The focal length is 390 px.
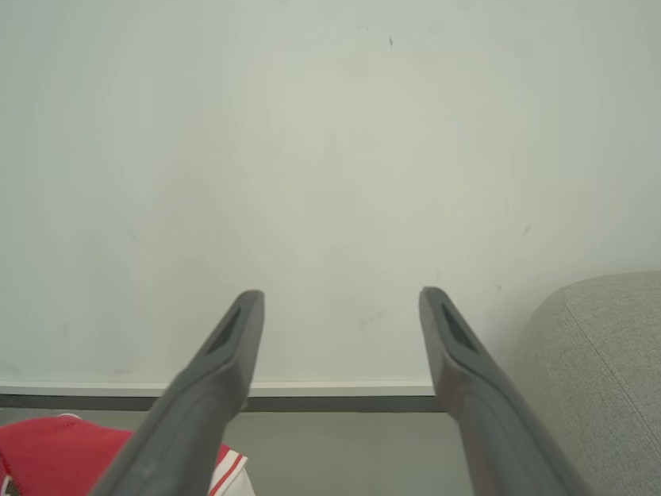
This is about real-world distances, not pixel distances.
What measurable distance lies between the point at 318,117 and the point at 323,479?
0.537m

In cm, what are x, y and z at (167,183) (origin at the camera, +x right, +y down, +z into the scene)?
(-22.9, -9.1, 56.6)

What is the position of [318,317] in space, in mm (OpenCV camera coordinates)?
(-18, 113, 631)

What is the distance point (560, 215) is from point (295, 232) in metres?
0.367

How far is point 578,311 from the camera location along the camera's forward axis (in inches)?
15.19

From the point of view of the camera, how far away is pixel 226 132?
0.525m

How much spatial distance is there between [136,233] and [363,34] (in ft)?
1.405

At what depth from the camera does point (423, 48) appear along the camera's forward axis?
453mm

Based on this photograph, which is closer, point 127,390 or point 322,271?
point 322,271

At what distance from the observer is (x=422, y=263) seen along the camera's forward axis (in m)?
0.564

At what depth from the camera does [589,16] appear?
1.358 feet

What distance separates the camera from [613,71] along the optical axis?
0.431 metres

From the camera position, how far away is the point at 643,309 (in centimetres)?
34.4

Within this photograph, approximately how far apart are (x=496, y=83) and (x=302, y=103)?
9.31 inches

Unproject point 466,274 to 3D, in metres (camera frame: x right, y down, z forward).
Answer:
(0.202, 0.039, 0.562)

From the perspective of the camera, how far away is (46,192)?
0.597 m

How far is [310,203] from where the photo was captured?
54.9 cm

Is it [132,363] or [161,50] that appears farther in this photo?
[132,363]

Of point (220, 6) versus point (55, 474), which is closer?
point (55, 474)

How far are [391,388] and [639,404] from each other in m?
0.440

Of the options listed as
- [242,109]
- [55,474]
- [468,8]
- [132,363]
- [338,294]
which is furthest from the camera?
[132,363]

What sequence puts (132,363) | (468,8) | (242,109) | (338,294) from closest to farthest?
(468,8) → (242,109) → (338,294) → (132,363)

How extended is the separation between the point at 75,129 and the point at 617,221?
75.0cm
